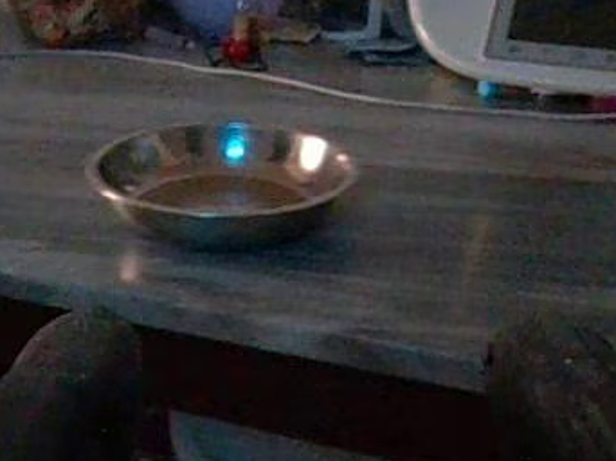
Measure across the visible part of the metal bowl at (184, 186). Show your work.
Real size ~ 12.4 cm
Endpoints: (92, 186), (352, 186)
Apparent size = 352 - 92 = 260 px
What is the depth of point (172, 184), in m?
0.398
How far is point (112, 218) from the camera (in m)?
0.375
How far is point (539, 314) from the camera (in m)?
0.305
